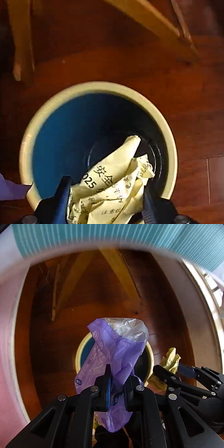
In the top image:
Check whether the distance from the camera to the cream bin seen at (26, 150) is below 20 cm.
No.
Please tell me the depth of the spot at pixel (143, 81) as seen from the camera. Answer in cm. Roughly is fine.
About 58 cm.
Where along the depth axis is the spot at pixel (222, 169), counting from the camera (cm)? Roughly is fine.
About 49 cm.
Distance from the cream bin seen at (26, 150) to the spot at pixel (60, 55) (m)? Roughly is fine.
About 0.43 m.
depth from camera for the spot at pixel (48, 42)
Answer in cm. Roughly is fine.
About 68 cm.
